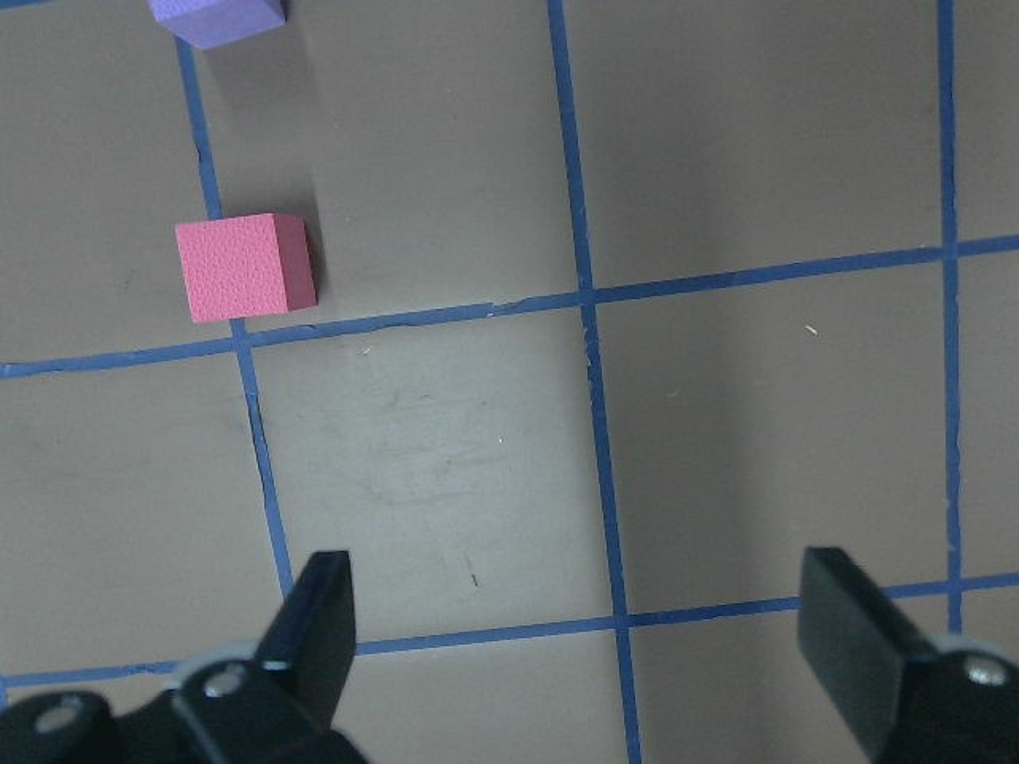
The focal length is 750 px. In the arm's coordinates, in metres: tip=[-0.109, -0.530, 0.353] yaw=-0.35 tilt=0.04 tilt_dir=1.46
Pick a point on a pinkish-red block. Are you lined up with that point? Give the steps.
Pinkish-red block: pixel (245, 266)
Where the gripper would land: (556, 350)
Gap right in the image ≈ -0.184 m
Gap up in the image ≈ 0.062 m
Image right, in the arm's axes = (cos(yaw), sin(yaw)) = (cos(-0.35), sin(-0.35)) = (0.939, -0.343)
Image up, in the arm's axes = (-sin(yaw), cos(yaw)) = (0.343, 0.939)
Move = gap right × image right + gap up × image up = -0.184 × (0.939, -0.343) + 0.062 × (0.343, 0.939) = (-0.152, 0.121) m
Target = tip + move = (-0.109, -0.530) + (-0.152, 0.121) = (-0.261, -0.409) m
Length of the move = √((-0.152)² + 0.121²) = 0.194 m
Lined up (within 0.02 m)? 0.194 ≥ 0.02, so no
